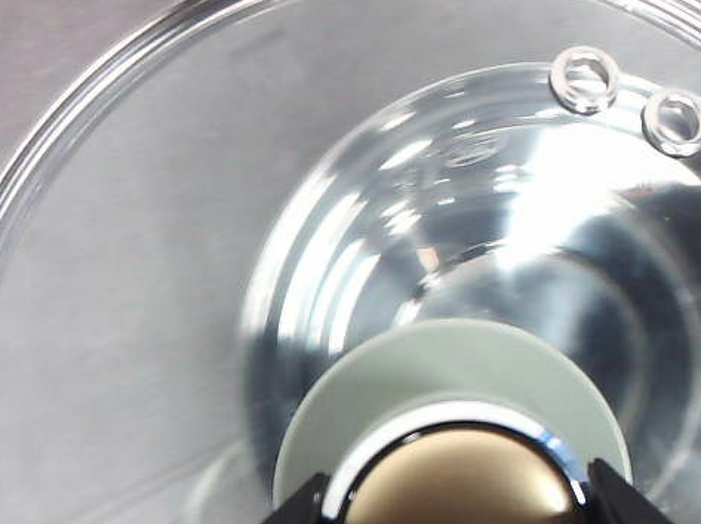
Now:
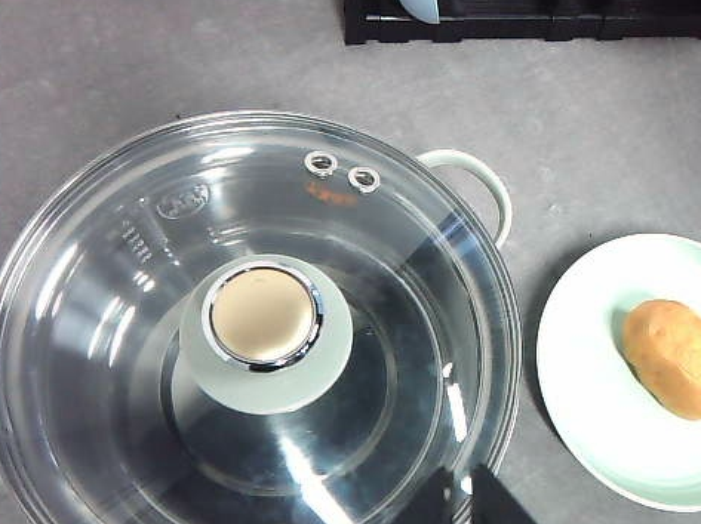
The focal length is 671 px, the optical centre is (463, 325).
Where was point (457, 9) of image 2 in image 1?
out of view
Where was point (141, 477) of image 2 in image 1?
hidden
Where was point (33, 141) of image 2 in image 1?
[285, 21]
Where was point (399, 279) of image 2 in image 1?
[676, 272]
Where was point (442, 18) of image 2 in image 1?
out of view
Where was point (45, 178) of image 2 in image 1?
[292, 68]
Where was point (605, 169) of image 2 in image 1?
out of view
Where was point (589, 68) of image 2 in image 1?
out of view
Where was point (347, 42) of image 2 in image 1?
out of view
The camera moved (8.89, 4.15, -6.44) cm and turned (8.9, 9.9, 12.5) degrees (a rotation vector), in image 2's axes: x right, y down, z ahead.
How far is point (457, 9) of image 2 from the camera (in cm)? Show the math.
Match in image 1: out of view, so can't triangulate
Estimated depth ≈ 53.5 cm
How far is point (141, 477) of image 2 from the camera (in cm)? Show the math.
Match in image 1: hidden, so can't triangulate
Estimated depth ≈ 36.1 cm
